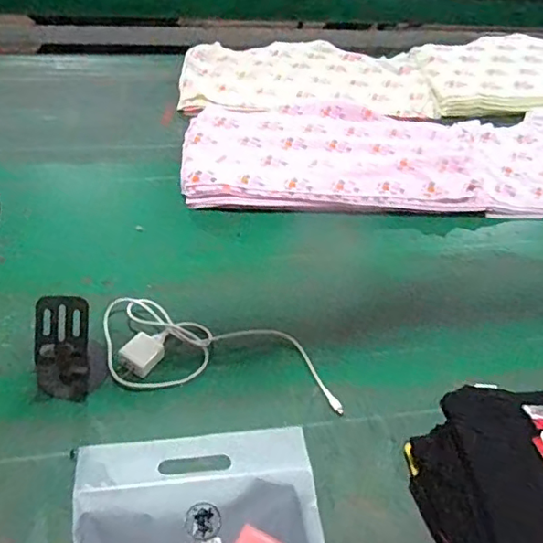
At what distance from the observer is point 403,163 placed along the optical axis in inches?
36.69

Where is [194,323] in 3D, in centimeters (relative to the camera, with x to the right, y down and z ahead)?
(-10.0, 6.7, 72.7)

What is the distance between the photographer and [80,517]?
21.43 inches

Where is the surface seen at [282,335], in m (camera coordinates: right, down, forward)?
(0.014, 0.083, 0.736)

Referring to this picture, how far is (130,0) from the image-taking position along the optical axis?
167.6 cm

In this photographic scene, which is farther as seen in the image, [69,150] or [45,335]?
[69,150]

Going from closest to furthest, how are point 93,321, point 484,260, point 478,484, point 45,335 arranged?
1. point 478,484
2. point 45,335
3. point 93,321
4. point 484,260

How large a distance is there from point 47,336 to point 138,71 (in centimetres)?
66.5

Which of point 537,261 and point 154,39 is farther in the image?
point 154,39

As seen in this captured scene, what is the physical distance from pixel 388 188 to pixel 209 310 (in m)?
0.361

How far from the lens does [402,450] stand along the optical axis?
633 millimetres

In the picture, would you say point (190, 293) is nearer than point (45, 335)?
No

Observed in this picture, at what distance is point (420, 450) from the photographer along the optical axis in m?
0.619

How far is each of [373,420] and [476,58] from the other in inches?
34.84

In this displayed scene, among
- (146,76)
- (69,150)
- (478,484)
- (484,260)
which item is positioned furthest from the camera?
(146,76)

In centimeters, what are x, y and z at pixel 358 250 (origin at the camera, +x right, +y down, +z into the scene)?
(13.4, -3.2, 86.2)

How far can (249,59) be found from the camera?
1152mm

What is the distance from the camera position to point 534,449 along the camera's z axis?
1.764 feet

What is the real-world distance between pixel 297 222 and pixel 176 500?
44.7 centimetres

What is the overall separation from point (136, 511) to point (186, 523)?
0.168 feet

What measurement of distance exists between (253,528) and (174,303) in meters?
0.304

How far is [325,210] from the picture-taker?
0.879 m

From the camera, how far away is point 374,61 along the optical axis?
3.921 feet
